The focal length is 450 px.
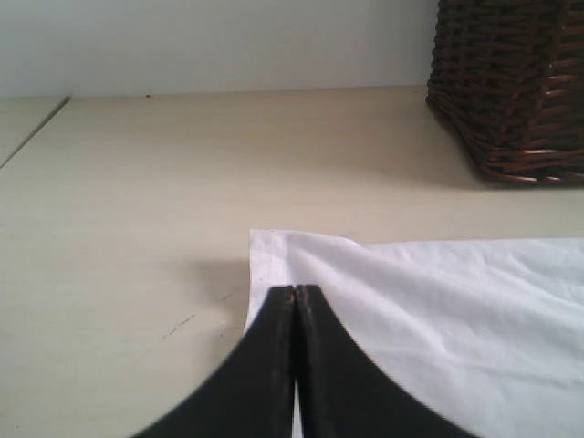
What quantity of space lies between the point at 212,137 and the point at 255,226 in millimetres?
199

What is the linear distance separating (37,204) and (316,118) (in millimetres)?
337

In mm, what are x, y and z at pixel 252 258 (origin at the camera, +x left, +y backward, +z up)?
(30, -348, -47)

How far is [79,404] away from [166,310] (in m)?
0.079

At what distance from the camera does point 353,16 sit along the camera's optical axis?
623 millimetres

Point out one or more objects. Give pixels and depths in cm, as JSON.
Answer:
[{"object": "basket", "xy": [511, 82], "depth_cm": 40.3}]

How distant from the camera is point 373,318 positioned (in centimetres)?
30.1

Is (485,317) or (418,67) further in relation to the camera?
(418,67)

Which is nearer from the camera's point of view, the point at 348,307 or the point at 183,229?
the point at 348,307

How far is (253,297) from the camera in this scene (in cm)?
31.7

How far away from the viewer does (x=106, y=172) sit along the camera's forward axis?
19.52 inches

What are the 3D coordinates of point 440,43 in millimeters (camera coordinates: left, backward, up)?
(-185, -558, 192)

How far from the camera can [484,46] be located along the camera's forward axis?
17.35 inches

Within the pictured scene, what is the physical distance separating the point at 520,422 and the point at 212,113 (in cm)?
50.5

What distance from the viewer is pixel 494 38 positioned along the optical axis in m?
0.420

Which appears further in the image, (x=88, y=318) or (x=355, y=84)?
(x=355, y=84)

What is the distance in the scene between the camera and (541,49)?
36.8 centimetres

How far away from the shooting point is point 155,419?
0.847 ft
